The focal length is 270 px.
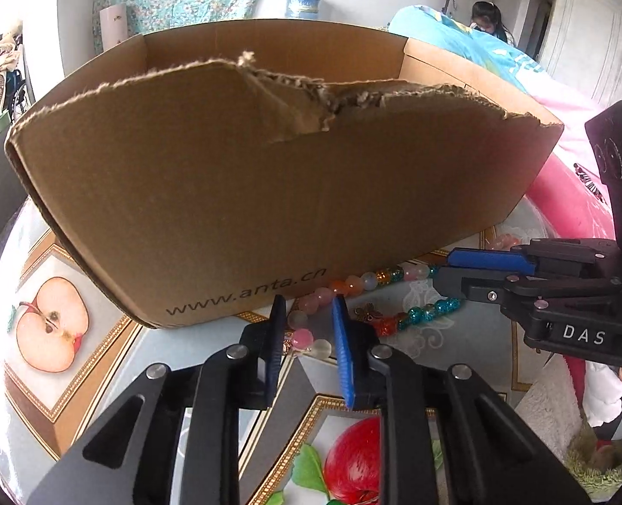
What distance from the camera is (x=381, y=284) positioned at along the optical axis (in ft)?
0.484

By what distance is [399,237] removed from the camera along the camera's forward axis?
0.414 ft

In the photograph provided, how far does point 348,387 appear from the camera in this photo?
74 millimetres

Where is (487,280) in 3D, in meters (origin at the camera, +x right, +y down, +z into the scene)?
(0.089, 0.015, 0.112)

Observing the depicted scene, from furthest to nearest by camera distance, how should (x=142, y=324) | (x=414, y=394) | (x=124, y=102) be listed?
(x=142, y=324) → (x=414, y=394) → (x=124, y=102)

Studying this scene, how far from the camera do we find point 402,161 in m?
0.080

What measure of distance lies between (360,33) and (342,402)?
1.116 ft

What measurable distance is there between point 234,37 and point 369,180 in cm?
22.9

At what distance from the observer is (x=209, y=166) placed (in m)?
0.058

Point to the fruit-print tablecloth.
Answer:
[63,309]

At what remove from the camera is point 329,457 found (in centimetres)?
9.1

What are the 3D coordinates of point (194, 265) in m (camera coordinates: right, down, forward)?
(-0.040, 0.005, 0.086)

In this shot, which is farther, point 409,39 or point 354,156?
point 409,39

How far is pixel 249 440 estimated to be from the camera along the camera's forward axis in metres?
0.093

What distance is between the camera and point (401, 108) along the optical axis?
0.201 ft

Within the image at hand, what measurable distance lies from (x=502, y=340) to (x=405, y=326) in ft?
0.248

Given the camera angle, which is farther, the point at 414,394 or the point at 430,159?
the point at 430,159

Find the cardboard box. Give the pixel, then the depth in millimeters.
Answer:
[265,188], 70 millimeters

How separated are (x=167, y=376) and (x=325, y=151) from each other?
0.268 ft
